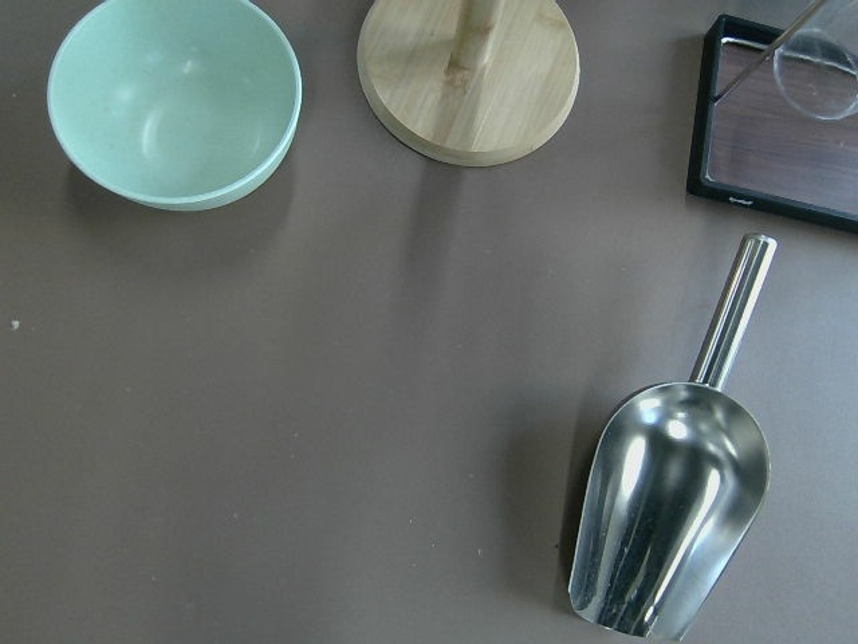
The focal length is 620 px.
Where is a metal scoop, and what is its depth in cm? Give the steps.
Location: (677, 483)
Endpoints: (620, 407), (769, 463)
Span in the image = sqrt((769 - 620)**2 + (463 - 407)**2) = 159 px
Real span ~ 9.5 cm
Distance from the camera = focal length * real span / span in the image = 620 * 9.5 / 159 = 37.0 cm
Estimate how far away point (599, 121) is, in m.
0.425
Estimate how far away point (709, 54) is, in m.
0.439
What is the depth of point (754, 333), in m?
0.405
